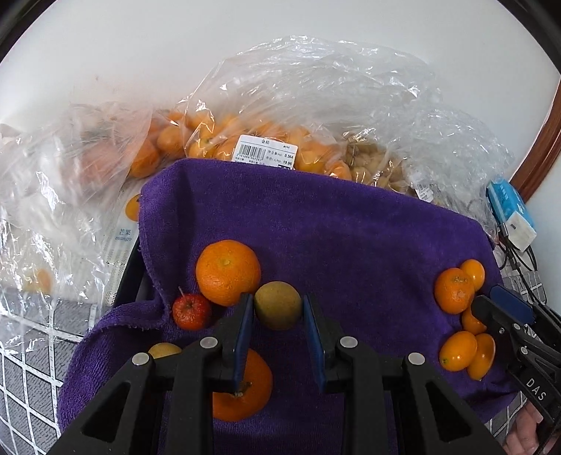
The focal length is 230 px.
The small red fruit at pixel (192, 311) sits 11cm from the camera.
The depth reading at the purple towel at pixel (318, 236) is 18cm.
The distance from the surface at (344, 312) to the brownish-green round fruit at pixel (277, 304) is 6cm.
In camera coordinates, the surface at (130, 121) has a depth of 17cm.
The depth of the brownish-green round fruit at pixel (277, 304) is 11cm.
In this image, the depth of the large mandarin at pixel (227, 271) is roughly 12cm.
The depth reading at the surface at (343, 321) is 14cm.
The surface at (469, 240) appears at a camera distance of 19cm.
